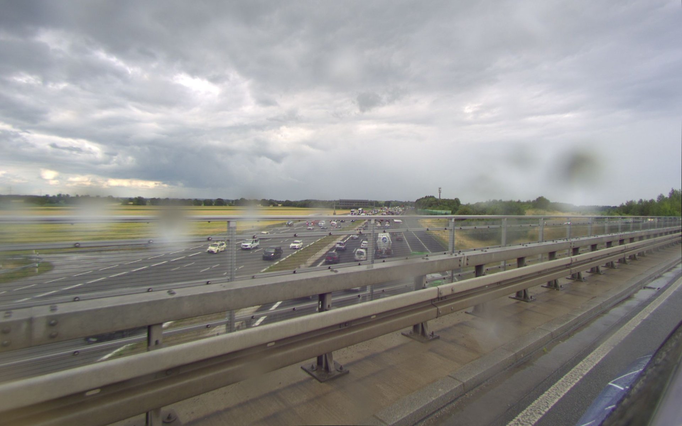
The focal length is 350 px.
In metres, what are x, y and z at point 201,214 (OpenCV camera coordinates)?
(-1.24, 0.05, 3.24)

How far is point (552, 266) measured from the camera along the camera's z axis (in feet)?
18.3

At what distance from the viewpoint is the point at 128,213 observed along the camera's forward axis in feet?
9.39

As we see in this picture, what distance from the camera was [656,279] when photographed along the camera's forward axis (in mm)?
7879

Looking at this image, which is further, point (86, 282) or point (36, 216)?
point (86, 282)

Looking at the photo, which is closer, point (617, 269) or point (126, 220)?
point (126, 220)

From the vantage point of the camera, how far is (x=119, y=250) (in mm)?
2884

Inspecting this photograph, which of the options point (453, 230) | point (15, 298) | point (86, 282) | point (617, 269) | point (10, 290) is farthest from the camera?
point (86, 282)

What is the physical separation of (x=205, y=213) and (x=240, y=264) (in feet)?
165

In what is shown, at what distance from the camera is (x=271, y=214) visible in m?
3.72

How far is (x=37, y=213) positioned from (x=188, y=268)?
1890 inches

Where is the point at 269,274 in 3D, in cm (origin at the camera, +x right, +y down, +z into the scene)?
(-770, 728, 4067)

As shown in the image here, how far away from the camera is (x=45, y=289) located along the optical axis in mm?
33896

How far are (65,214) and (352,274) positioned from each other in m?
36.1

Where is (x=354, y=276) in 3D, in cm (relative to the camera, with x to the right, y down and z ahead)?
(192, 691, 3771)

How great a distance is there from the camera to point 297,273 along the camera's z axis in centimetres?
4313

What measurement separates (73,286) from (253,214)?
137ft

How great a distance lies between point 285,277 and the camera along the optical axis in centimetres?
3827

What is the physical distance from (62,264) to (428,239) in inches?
182

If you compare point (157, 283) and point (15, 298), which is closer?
point (15, 298)

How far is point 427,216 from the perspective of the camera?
5.51m

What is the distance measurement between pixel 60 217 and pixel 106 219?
303 millimetres

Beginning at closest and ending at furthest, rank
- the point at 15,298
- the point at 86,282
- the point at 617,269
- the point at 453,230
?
1. the point at 453,230
2. the point at 617,269
3. the point at 15,298
4. the point at 86,282
